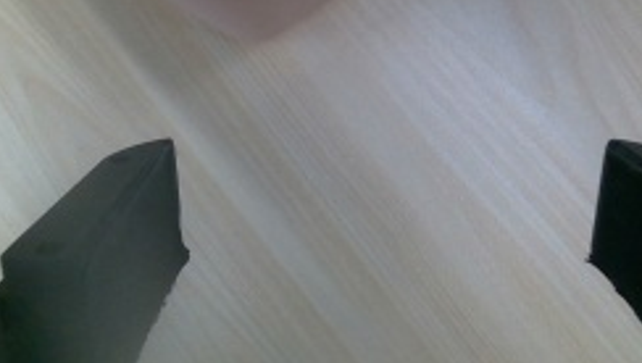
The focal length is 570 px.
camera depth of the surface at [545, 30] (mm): 229
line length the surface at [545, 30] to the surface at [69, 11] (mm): 199
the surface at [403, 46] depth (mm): 232
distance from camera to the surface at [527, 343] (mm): 246
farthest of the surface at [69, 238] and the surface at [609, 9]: surface at [609, 9]
